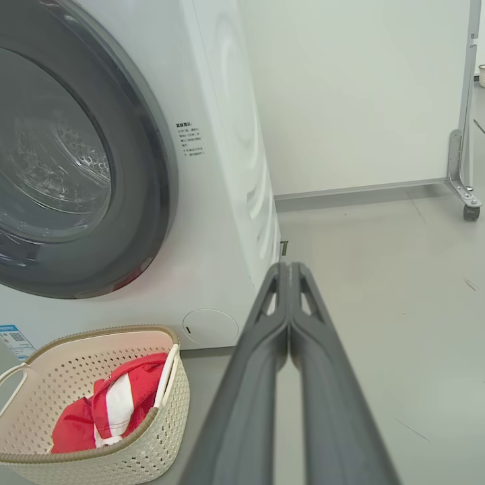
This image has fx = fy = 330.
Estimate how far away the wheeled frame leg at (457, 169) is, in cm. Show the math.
Physical size ~ 25.8 cm
Edges: (449, 140), (471, 220)
Size in the image = sqrt((471 - 449)**2 + (220 - 140)**2) = 83 px
Depth = focal length * physical size / size in the image = 330 * 25.8 / 83 = 102.6 cm
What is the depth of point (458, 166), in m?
1.029
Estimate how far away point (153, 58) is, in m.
0.385
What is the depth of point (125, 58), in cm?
37.9
